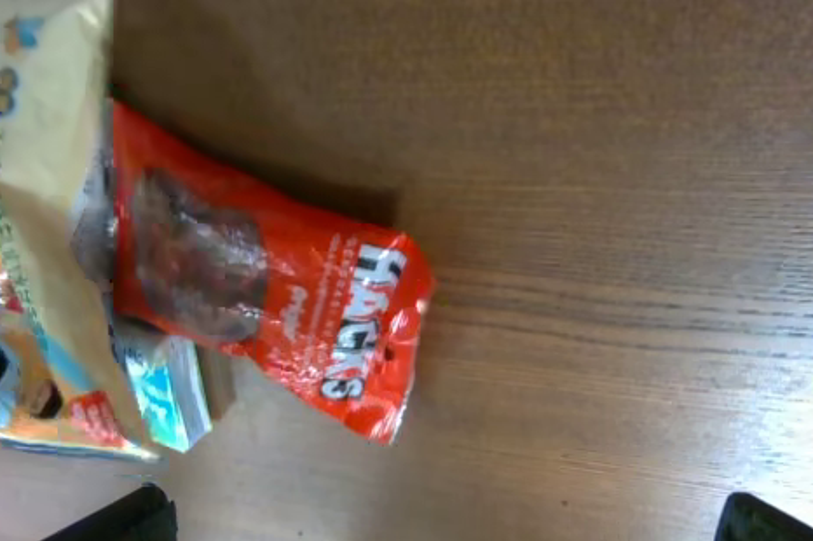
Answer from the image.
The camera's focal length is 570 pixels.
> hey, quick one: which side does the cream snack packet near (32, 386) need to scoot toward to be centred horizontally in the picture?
right
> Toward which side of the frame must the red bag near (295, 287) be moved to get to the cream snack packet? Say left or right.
left
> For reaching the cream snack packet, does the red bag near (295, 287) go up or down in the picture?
down
